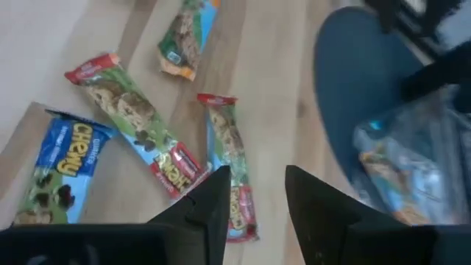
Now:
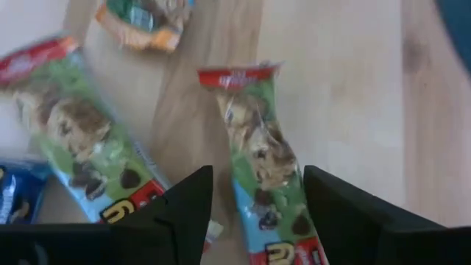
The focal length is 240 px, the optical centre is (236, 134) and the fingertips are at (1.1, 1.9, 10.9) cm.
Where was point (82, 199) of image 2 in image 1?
[141, 151]
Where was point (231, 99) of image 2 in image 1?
[216, 111]
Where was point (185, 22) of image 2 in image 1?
[197, 65]
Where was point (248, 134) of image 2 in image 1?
[223, 131]
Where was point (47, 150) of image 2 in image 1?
[117, 122]
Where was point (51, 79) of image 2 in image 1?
[116, 82]
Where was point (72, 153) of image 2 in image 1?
[134, 126]
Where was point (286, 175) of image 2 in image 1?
[239, 154]
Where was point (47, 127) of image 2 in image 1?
[117, 110]
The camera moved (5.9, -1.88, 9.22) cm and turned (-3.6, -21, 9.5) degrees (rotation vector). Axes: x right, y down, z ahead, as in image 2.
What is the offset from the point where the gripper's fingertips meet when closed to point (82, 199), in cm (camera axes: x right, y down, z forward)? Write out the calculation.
In image 1: (141, 151)
Lens distortion: small
Corrected for the turn = (141, 151) rotated by (3.6, 21, -9.5) degrees = (236, 142)
Shift in x = 236 - 82 = 154 px
Pixels from centre = 236 - 236 = 0 px
Depth = (focal length * move right - pixels from centre * move ahead) / shift = (240 * 5.9 - 0 * 9.22) / 154 = (1416 - 0) / 154 = 1416 / 154 = 9.2 cm
Right of the camera = (x - centre x) * depth / focal length = (82 - 236) * 9.2 / 240 = -5.9 cm
Down from the camera = (y - centre y) * depth / focal length = (199 - 134) * 9.2 / 240 = 2.5 cm
From the fingertips = (right, down, depth) - fingertips = (-5.9, 2.5, 9.2) - (1.1, 1.9, 10.9) = (-7.0, 0.6, -1.7) cm
Between the fingers? no
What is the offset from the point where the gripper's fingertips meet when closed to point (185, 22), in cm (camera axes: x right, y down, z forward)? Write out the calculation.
In image 1: (197, 65)
Lens distortion: small
Corrected for the turn = (197, 65) rotated by (3.6, 21, -9.5) degrees = (273, 48)
Shift in x = 273 - 185 = 88 px
Pixels from centre = 273 - 236 = 37 px
Depth = (focal length * move right - pixels from centre * move ahead) / shift = (240 * 5.9 - 37 * 9.22) / 88 = (1416 - 341.14) / 88 = 1074.86 / 88 = 12.2 cm
Right of the camera = (x - centre x) * depth / focal length = (185 - 236) * 12.2 / 240 = -2.6 cm
Down from the camera = (y - centre y) * depth / focal length = (22 - 134) * 12.2 / 240 = -5.7 cm
From the fingertips = (right, down, depth) - fingertips = (-2.6, -5.7, 12.2) - (1.1, 1.9, 10.9) = (-3.7, -7.6, 1.3) cm
Between the fingers? no
